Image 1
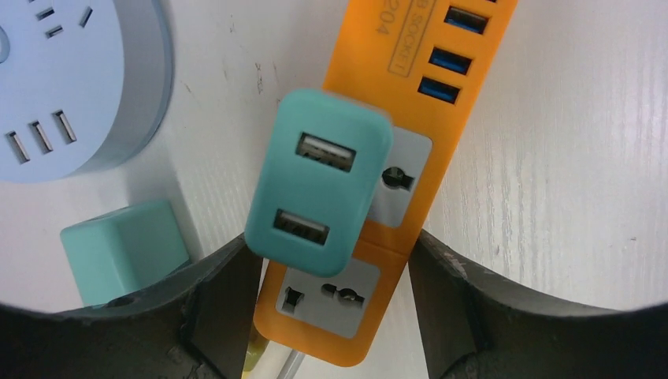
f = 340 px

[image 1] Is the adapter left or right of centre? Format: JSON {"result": "left"}
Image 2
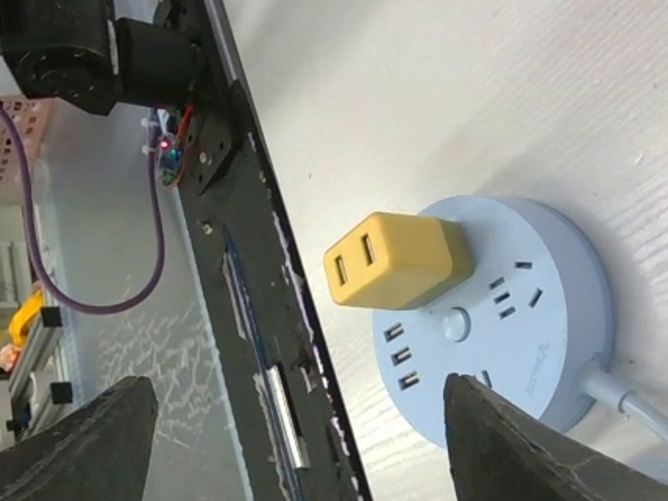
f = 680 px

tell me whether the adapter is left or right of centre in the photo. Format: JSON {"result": "right"}
